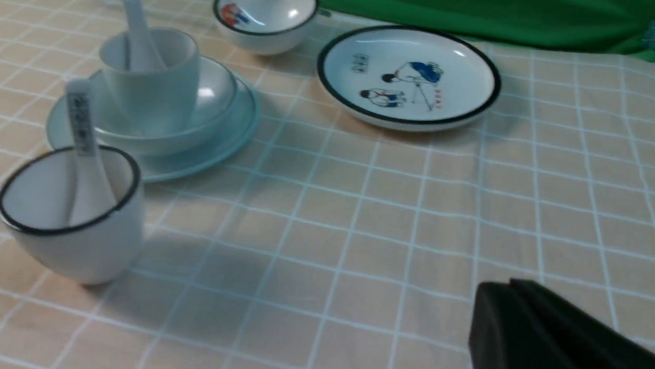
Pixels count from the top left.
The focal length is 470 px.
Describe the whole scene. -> A beige surface with a white grid pattern holds several pieces of tableware, mostly on the left, including a dark-rimmed white vessel with a spoon in it and a cup stacked on pale dishes. A dark-rimmed plate with drawn figures lies near the back, beside another bowl. Green material is visible behind the table, and a dark gripper part shows at the lower right.
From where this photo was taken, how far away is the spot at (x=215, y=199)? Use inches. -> I'd say 15.2 inches.
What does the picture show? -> Bowls, a cup, spoons and an illustrated plate sit on a beige tablecloth with a white grid, with part of a dark gripper at the lower right.
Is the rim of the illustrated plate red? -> No, the plate's rim is black.
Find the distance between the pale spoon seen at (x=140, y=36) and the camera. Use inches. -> The depth is 15.3 inches.
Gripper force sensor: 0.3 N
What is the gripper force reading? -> The gripper force reading is 0.3 N.
